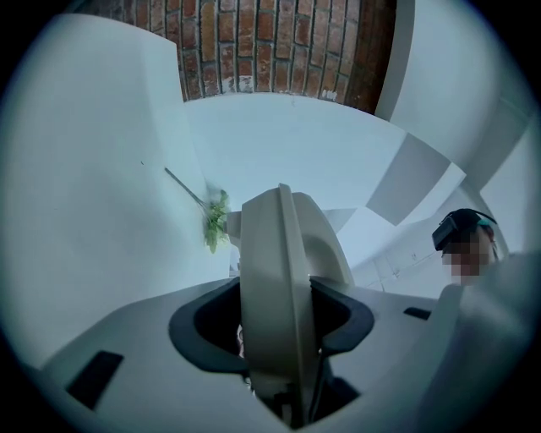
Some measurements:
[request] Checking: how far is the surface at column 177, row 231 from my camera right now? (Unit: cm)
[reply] About 21.6 centimetres
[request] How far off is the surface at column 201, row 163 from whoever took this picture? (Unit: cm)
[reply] About 31.8 centimetres
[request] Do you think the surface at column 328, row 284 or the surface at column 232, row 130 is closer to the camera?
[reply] The surface at column 328, row 284
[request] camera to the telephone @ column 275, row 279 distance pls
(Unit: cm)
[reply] About 8.3 centimetres
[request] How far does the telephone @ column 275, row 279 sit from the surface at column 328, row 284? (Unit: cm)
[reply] About 3.8 centimetres
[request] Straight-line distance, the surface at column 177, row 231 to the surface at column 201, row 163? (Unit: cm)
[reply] About 20.3 centimetres
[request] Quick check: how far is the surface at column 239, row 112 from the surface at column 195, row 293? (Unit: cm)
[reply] About 34.4 centimetres
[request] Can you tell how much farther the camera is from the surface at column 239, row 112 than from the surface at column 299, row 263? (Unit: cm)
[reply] About 16.1 centimetres
